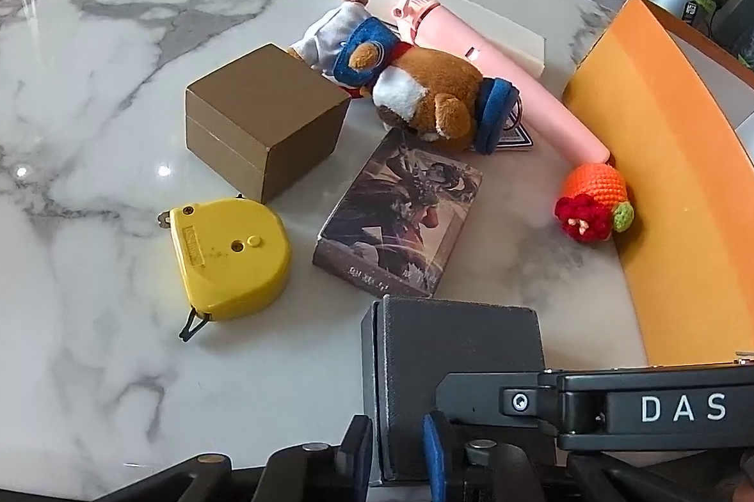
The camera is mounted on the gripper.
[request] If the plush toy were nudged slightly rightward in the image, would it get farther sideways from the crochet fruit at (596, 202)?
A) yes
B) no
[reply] B
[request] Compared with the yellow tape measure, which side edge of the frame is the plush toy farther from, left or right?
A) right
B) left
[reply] B
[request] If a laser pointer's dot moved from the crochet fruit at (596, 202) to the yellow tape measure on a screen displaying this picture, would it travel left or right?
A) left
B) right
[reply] A
